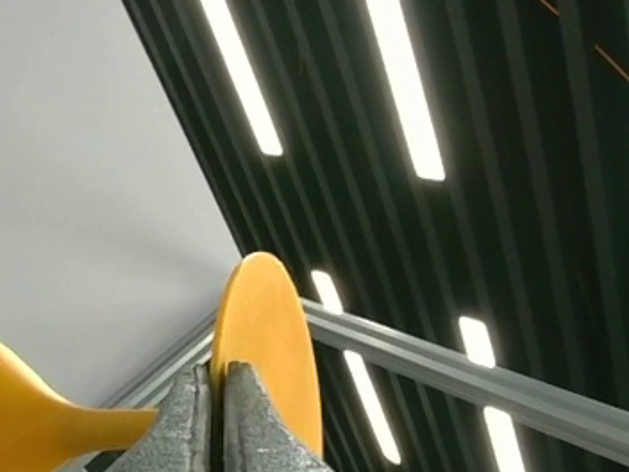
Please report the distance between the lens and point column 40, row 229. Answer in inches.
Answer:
31.3 in
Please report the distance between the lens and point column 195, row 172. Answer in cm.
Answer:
91.9 cm
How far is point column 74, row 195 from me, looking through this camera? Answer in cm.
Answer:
81.6 cm
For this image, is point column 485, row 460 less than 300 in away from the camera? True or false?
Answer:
true
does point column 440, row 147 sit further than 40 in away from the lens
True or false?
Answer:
true
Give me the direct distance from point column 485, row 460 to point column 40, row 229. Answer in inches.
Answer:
101.2 in
